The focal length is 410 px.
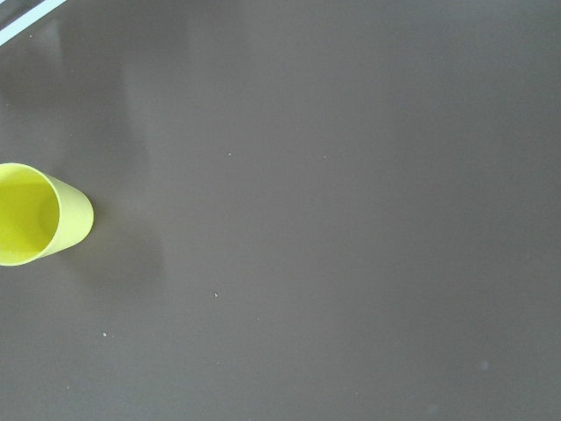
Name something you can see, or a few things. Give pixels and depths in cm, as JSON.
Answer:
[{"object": "small yellow plastic cup", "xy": [33, 214], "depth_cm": 36.9}]

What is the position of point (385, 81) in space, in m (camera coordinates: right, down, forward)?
(0.101, -0.124, 0.395)

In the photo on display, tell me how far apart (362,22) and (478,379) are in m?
0.359

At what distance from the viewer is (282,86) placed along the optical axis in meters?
0.392

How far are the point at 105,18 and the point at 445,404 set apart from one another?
487 millimetres

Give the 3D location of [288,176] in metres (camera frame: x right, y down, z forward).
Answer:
(0.008, -0.033, 0.389)

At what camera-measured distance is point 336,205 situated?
39.0 cm

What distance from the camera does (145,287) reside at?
38.1 cm

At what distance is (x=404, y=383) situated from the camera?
1.268 feet

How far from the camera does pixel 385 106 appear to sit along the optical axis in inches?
15.53

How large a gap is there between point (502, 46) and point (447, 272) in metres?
0.227

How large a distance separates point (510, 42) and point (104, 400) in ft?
1.691

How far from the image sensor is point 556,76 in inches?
15.81

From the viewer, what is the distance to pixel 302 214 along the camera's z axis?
15.29 inches

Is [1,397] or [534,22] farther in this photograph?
[534,22]

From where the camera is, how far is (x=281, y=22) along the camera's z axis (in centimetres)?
39.4
